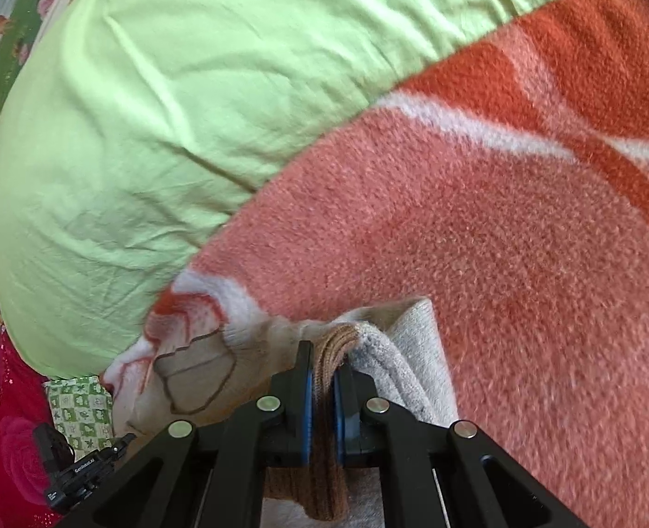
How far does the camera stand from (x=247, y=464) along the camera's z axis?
0.052 m

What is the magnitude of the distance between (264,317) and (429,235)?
0.470 feet

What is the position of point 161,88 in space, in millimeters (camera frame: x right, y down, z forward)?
(-102, -112, 133)

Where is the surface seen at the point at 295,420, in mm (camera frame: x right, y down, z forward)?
(-8, 45, 73)

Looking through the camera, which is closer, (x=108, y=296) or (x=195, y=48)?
(x=195, y=48)

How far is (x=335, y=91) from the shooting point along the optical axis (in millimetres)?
151

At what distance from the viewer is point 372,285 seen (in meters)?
0.170

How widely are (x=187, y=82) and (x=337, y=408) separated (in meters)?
0.187

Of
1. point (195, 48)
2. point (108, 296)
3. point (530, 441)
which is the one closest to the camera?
point (530, 441)

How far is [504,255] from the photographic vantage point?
0.379 feet

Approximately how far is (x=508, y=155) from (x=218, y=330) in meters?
0.270

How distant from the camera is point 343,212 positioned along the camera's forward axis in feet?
0.606

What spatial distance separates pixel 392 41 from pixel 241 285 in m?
0.222

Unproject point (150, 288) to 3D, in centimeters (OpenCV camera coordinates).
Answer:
(-19.1, 2.5, 27.1)

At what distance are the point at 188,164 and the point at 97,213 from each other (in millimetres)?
99

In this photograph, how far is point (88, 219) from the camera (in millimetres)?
178

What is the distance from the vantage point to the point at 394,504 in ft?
0.141

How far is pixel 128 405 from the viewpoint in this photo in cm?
39.2

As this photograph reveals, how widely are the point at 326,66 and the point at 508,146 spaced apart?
0.384ft

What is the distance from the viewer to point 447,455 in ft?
0.199

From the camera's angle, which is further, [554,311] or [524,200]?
[524,200]

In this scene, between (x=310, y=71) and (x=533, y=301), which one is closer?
(x=533, y=301)

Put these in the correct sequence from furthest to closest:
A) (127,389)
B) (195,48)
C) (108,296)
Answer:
(127,389) > (108,296) > (195,48)
